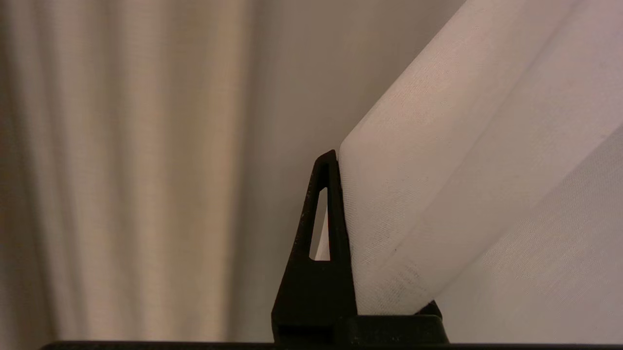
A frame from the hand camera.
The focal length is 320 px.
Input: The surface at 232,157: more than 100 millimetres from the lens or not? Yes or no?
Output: yes
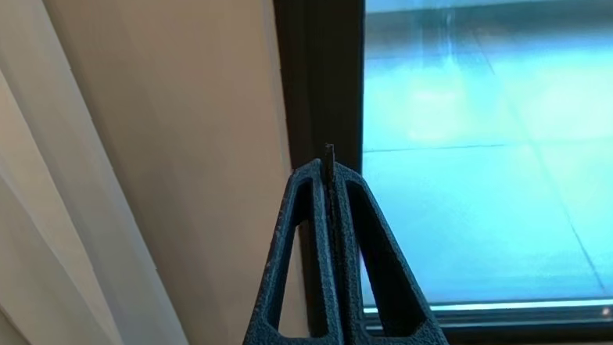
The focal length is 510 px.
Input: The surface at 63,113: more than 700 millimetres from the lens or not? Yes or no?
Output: no
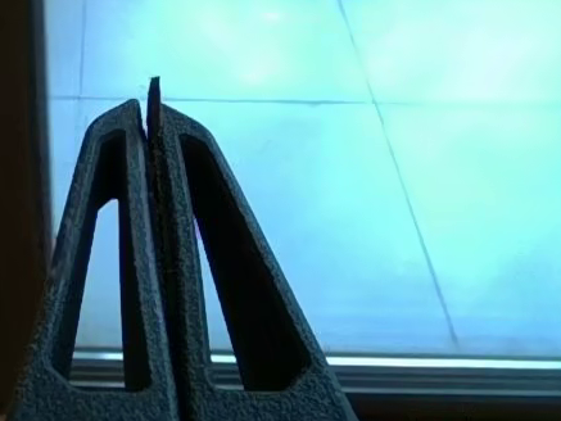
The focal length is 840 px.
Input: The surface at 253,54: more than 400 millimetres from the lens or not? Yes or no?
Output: yes
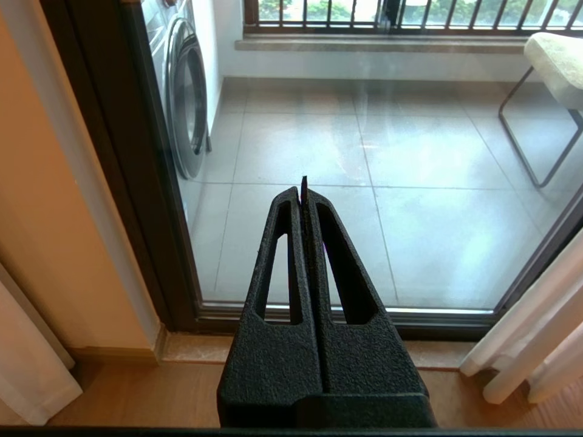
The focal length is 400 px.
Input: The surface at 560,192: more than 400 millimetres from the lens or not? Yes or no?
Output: yes
